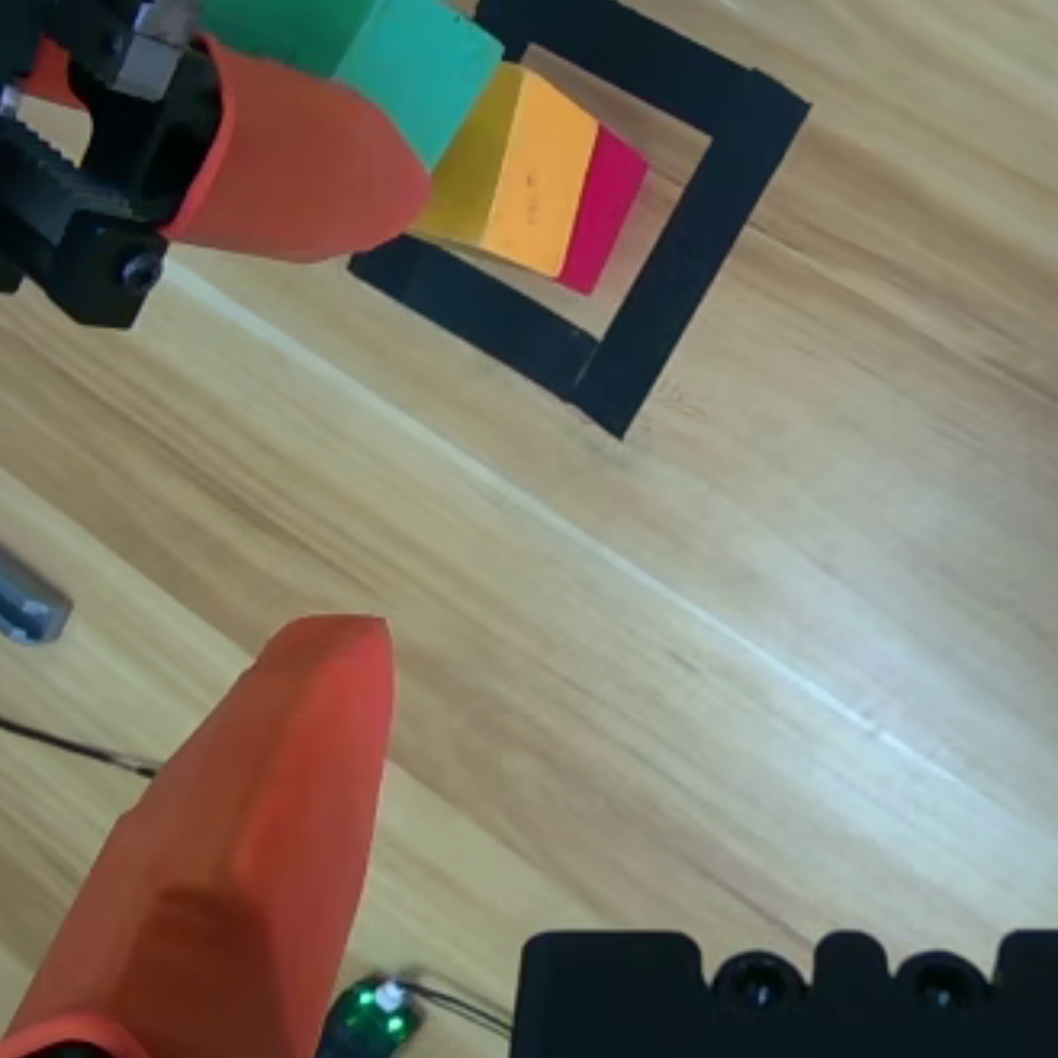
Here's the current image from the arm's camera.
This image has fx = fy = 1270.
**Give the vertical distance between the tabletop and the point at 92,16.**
About 7.7 in

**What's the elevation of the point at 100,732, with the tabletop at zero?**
About 0.0 in

